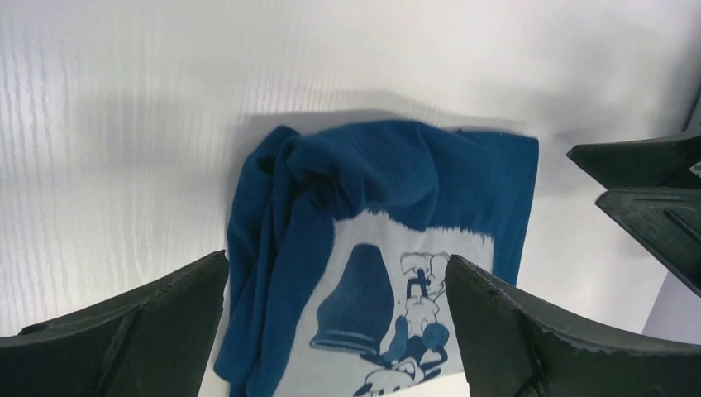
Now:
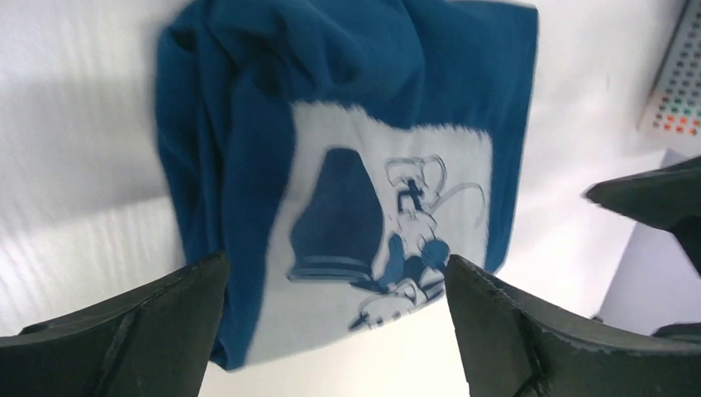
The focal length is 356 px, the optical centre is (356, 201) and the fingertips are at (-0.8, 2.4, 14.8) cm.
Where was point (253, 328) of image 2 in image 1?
[276, 386]
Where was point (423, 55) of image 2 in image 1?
[438, 178]
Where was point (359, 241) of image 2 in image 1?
[372, 320]
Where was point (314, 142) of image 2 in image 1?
[346, 241]
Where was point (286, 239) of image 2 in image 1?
[314, 314]
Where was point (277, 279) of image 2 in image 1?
[302, 346]
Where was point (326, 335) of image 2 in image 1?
out of view
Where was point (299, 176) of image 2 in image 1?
[332, 267]
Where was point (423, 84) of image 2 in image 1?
[437, 198]
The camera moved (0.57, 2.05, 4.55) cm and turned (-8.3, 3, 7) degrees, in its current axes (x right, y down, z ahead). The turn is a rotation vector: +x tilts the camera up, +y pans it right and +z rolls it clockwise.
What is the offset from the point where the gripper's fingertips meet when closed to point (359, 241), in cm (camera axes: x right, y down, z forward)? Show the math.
Match in image 1: (372, 320)
Lens distortion: small
With the camera's turn undone = (372, 320) rotated by (8.3, -3, -7) degrees = (364, 263)
Disparity in y = 263 - 241 = 22 px
Pixels from centre = 263 - 201 = 62 px
Depth = (focal length × move down - pixels from centre × move ahead) / disparity = (356 × 2.05 - 62 × 4.55) / 22 = (729.8 - 282.1) / 22 = 447.7 / 22 = 20.3 cm
Right of the camera = (x - centre x) × depth / focal length = (359 - 356) × 20.3 / 356 = 0.2 cm
Down from the camera = (y - centre y) × depth / focal length = (241 - 201) × 20.3 / 356 = 2.3 cm
From the fingertips = (right, down, depth) - fingertips = (0.2, 2.3, 20.3) - (-0.8, 2.4, 14.8) = (1.0, -0.1, 5.5) cm
Between the fingers? no
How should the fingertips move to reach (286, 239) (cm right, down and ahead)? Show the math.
Match in image 1: (314, 314)
Lens distortion: small
With the camera's turn undone = (314, 314) rotated by (8.3, -3, -7) degrees = (307, 265)
Disparity in y = 265 - 239 = 26 px
Pixels from centre = 265 - 201 = 64 px
Depth = (focal length × move down - pixels from centre × move ahead) / disparity = (356 × 2.05 - 64 × 4.55) / 26 = (729.8 - 291.2) / 26 = 438.6 / 26 = 16.9 cm
Right of the camera = (x - centre x) × depth / focal length = (286 - 356) × 16.9 / 356 = -3.3 cm
Down from the camera = (y - centre y) × depth / focal length = (239 - 201) × 16.9 / 356 = 1.8 cm
From the fingertips = (right, down, depth) - fingertips = (-3.3, 1.8, 16.9) - (-0.8, 2.4, 14.8) = (-2.5, -0.6, 2.1) cm
Between the fingers? no
